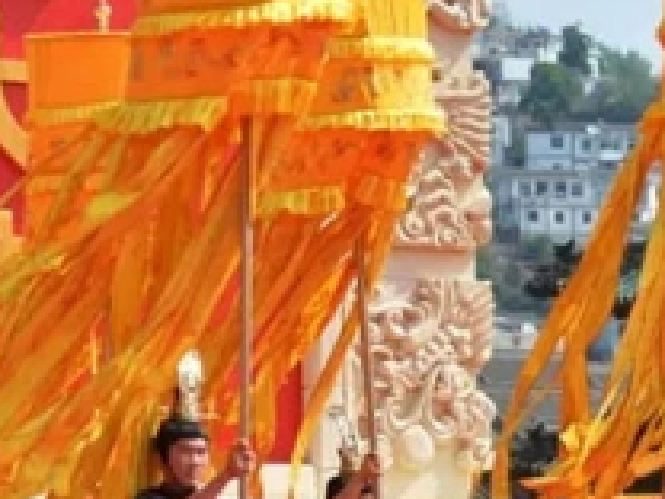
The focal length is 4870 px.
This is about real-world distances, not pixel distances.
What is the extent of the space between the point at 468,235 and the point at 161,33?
6.92 m

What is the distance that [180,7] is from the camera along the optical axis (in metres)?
11.7

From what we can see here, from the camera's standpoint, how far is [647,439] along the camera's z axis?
11.5 metres

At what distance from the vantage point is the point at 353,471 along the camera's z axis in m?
12.2

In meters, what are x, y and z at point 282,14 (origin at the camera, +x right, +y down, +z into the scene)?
(-0.12, -0.55, 11.52)

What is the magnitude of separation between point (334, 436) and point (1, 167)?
1.65m

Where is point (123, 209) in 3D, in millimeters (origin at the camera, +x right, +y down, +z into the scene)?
(-504, -97, 11750)

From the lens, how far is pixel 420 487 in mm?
18176

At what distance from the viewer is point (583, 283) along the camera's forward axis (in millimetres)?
11644

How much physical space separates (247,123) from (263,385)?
132 cm

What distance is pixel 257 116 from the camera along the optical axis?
11.6m

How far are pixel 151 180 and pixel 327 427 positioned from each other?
650 cm

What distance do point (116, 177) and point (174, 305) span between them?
34 cm

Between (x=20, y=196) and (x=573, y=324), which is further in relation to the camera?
(x=20, y=196)

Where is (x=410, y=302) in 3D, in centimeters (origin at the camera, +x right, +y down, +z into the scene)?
(29, 20, 1839)

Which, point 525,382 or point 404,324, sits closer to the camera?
point 525,382

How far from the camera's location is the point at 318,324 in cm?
1280

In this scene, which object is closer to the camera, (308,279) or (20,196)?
(308,279)

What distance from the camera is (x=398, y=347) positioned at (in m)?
18.3

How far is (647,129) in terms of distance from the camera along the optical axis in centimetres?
1167

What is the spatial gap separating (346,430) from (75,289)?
5936 mm
